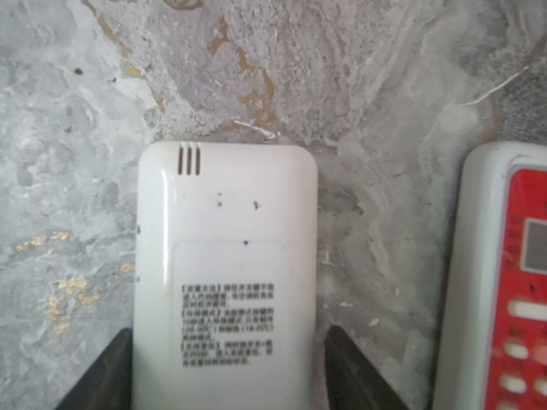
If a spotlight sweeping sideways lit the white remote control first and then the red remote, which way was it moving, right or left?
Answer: right
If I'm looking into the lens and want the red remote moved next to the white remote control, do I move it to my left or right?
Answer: right
